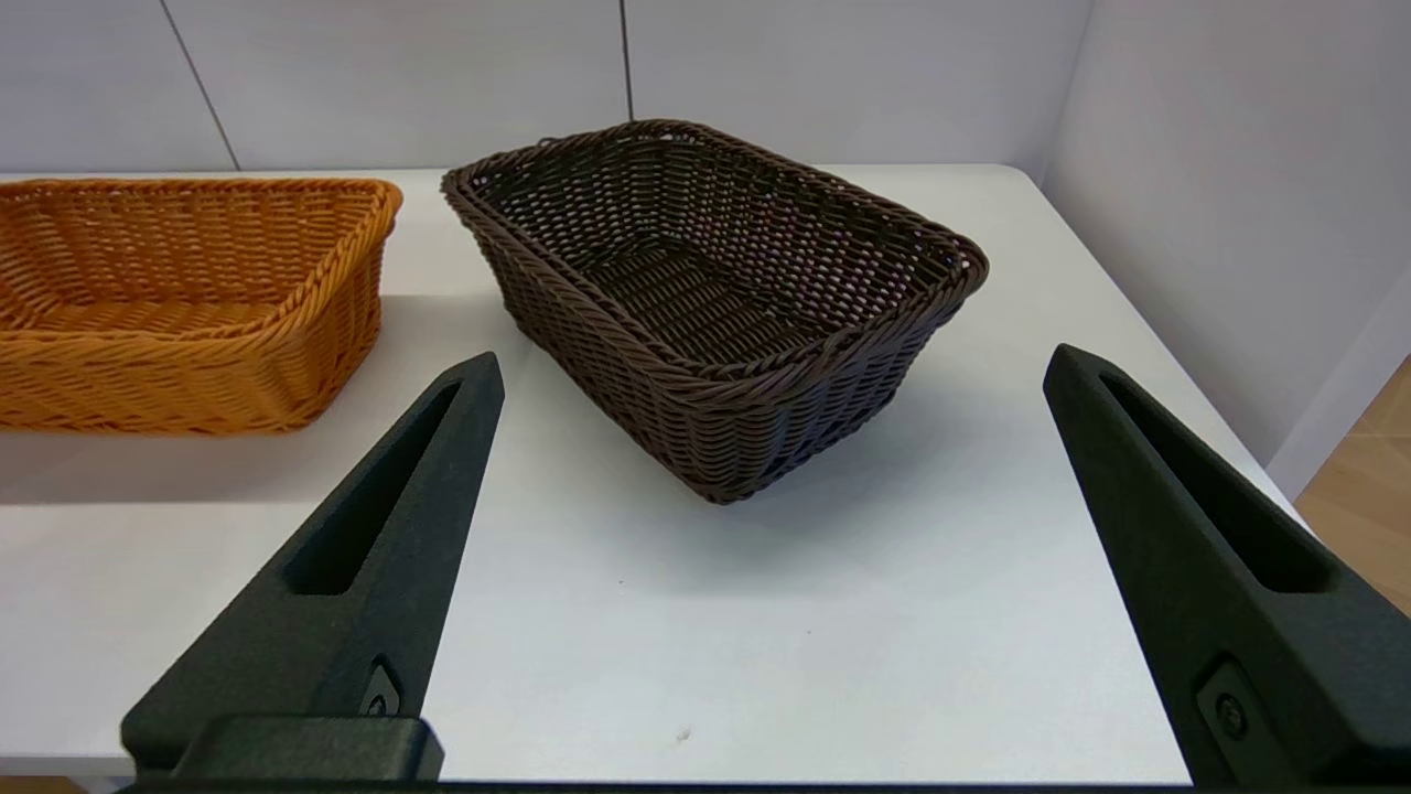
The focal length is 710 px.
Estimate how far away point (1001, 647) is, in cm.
29.7
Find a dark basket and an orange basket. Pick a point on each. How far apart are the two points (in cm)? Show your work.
Dark basket: at (684, 409), depth: about 31.4 cm
Orange basket: at (186, 286), depth: about 51.3 cm
Difference across the image: about 37.8 cm
Depth difference = 51.3 - 31.4 = 19.9 cm
Straight-line distance = sqrt(difference across the image^2 + depth difference^2) = sqrt(37.8^2 + 19.9^2) = 42.7 cm
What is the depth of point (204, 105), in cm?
67.7
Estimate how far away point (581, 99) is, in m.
0.67
